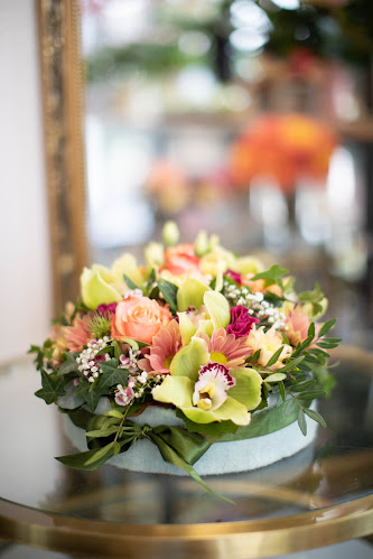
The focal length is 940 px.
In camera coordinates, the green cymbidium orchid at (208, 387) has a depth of 0.880 metres.
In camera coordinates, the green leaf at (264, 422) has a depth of 0.918 metres.
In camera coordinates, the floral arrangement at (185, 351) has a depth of 0.886 metres.
